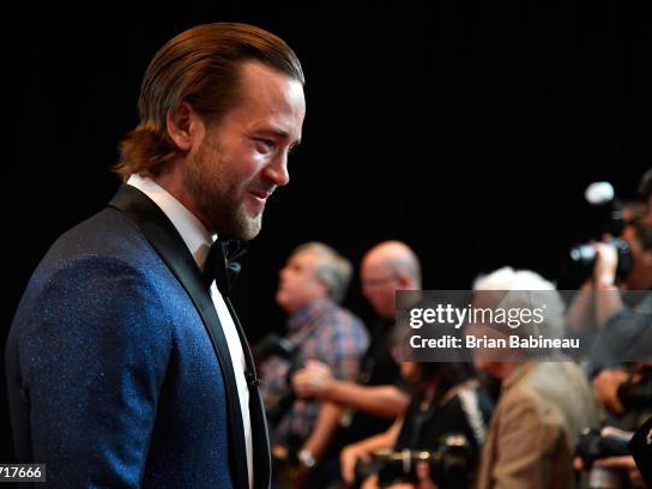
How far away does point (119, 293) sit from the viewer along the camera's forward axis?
2.58 metres

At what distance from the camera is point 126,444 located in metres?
2.48

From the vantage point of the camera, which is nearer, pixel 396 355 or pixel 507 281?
pixel 507 281

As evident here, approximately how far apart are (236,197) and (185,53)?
0.78ft

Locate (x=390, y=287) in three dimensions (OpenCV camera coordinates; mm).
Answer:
(255, 169, 7839)

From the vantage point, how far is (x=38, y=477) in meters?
2.50

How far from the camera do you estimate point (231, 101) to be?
9.74 feet

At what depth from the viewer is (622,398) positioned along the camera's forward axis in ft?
15.3

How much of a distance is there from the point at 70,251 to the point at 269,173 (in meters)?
0.45

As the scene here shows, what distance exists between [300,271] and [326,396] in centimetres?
161

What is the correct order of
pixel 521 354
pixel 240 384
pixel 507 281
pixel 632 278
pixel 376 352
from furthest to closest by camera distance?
pixel 376 352
pixel 632 278
pixel 507 281
pixel 521 354
pixel 240 384

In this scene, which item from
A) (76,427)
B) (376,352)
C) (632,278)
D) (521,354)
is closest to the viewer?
(76,427)

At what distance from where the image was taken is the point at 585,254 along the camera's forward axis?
582 cm

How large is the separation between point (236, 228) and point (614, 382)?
9.12 feet

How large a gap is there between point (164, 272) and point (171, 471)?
29 centimetres

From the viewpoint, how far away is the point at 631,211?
6.67 meters

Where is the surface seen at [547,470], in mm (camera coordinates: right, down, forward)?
(568, 580, 5069)

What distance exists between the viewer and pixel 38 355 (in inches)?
101

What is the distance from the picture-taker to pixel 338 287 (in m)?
9.05

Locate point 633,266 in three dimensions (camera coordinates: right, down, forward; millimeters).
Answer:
(971, 70, 6233)

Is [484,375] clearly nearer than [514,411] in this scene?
No

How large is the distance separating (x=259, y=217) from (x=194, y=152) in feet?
0.55

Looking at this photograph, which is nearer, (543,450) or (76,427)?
(76,427)
